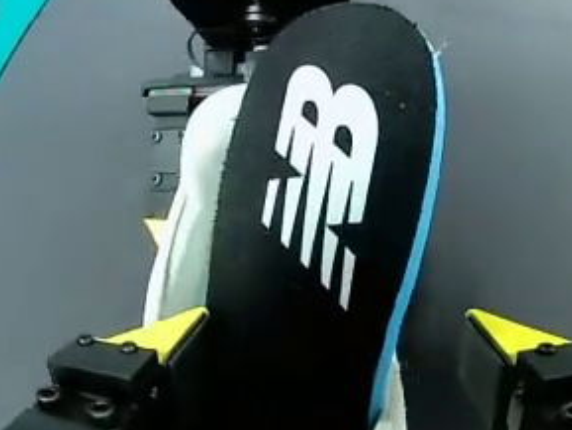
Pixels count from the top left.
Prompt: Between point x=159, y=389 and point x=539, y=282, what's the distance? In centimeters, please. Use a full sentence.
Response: A string stretched from point x=159, y=389 to point x=539, y=282 would measure 19.9 cm.

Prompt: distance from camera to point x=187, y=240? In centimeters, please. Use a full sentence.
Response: Point x=187, y=240 appears at a camera distance of 14.3 cm.

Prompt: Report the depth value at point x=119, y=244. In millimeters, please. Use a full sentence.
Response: In this image, the depth of point x=119, y=244 is roughly 238 mm.

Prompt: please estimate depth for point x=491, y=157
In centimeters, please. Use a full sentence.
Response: Point x=491, y=157 is at a depth of 23.2 cm.

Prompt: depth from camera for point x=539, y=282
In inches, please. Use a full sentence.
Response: Point x=539, y=282 is at a depth of 7.7 in.

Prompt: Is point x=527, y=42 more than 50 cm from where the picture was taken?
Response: No.

